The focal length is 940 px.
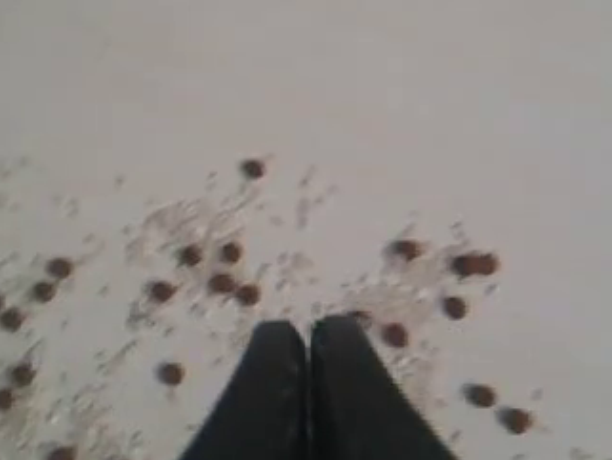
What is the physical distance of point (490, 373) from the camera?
327 millimetres

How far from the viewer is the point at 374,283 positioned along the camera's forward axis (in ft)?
1.12

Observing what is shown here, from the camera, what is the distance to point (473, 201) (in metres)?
0.35

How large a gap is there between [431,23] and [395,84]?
3.2cm

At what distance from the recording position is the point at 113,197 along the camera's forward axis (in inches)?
14.25

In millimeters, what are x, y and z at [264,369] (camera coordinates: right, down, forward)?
(-5, 16, 114)

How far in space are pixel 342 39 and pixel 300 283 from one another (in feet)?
0.35

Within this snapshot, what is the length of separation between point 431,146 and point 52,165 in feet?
0.49

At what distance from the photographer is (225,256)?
34.9 centimetres

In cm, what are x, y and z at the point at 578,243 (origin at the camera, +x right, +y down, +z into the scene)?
(9.7, 0.4, 34.1)

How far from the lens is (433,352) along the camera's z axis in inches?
13.04

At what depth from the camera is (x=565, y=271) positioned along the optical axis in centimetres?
33.8

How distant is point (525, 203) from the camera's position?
0.35m

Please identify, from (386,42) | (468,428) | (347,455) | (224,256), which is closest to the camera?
(347,455)

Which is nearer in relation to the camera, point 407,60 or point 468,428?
point 468,428

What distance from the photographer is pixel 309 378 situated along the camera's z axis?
0.11 meters

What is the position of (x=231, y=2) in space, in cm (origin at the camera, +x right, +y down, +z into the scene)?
(-3.2, -9.6, 39.1)

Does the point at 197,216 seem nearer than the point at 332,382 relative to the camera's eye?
No

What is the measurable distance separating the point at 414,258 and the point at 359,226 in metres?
0.02

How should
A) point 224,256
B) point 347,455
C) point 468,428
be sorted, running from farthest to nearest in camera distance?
1. point 224,256
2. point 468,428
3. point 347,455

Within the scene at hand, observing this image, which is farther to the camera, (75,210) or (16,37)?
(16,37)

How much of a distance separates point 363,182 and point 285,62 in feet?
0.20

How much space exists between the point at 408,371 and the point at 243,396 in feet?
0.75
